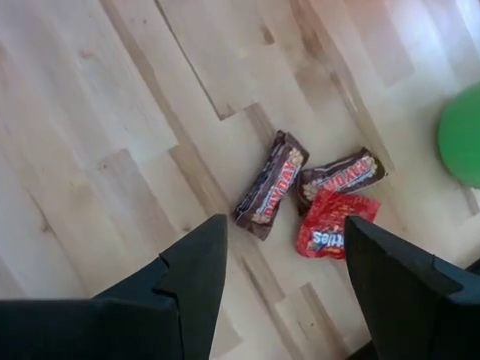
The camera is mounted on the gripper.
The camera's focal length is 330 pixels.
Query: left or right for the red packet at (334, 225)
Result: right
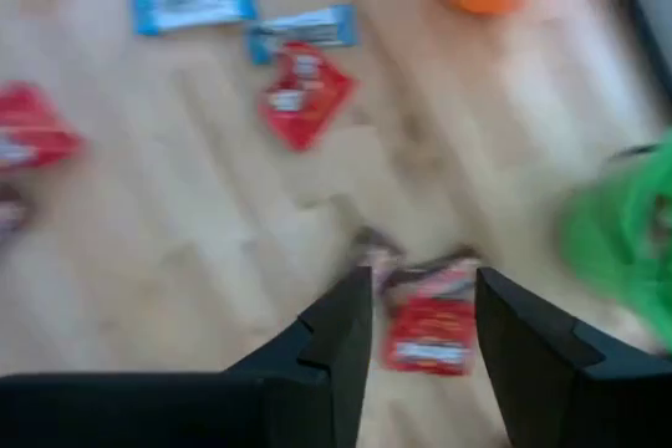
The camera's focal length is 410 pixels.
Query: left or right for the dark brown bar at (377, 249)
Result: left
